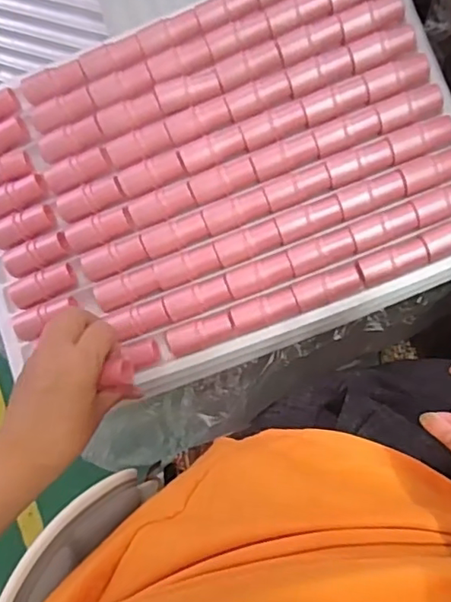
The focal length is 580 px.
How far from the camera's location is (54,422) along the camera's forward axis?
0.42 meters

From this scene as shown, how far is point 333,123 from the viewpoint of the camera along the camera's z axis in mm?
518

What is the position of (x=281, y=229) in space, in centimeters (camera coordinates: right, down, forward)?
(4.9, -6.0, 50.8)

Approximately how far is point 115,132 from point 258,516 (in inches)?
14.81

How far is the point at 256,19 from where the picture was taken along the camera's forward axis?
21.54 inches

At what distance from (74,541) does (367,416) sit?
0.20 meters

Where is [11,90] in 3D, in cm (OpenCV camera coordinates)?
(-19.8, -19.3, 57.9)

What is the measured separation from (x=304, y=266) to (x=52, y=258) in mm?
227

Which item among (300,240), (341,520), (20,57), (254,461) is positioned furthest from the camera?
(20,57)

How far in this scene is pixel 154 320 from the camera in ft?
1.68

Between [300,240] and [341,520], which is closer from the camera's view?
[341,520]

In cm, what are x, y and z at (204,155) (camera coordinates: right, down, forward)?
(-1.8, -12.5, 52.8)

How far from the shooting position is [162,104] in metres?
0.55

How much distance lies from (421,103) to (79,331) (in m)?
0.34

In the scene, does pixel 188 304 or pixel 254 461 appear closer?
pixel 254 461

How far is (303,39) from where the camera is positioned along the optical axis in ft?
1.75

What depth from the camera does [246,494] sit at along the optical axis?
1.114ft

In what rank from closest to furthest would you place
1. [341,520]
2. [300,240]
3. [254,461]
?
[341,520] < [254,461] < [300,240]

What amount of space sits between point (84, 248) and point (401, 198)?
0.28 metres

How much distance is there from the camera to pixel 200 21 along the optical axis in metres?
0.56

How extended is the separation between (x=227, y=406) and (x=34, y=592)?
13.88 inches

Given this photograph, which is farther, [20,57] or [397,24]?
[20,57]

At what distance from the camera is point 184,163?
52.9cm
